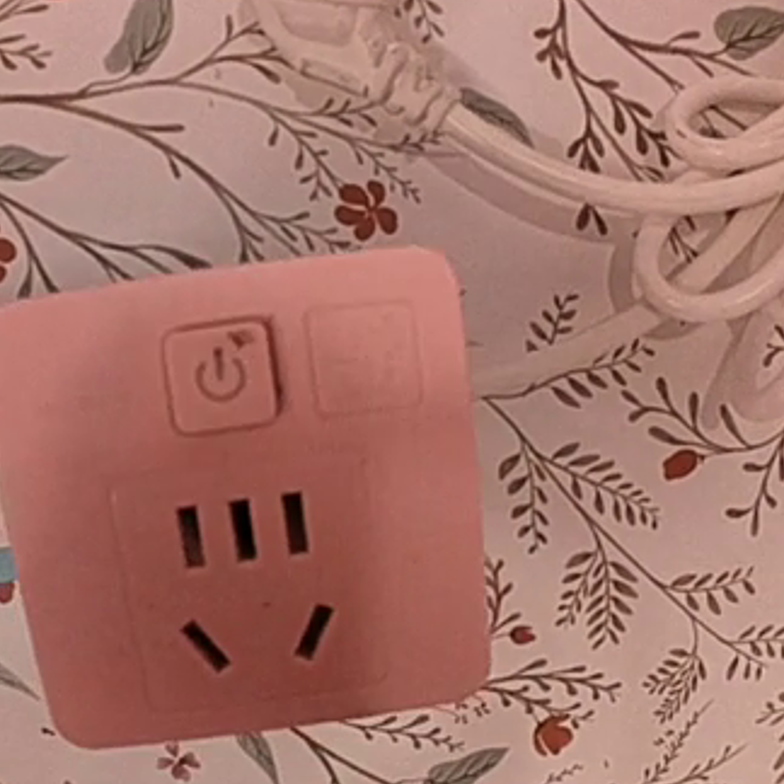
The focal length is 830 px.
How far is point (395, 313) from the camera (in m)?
0.10
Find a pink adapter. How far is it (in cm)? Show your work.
Pixel: (240, 468)
Edges: (9, 531), (477, 468)
Size in the image = sqrt((477 - 9)^2 + (531 - 468)^2) = 472 px
Real size: about 5.8 cm
Distance from the camera = focal length * real size / size in the image = 830 * 5.8 / 472 = 10.2 cm
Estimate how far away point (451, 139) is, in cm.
16.2
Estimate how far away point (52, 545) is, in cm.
9.7
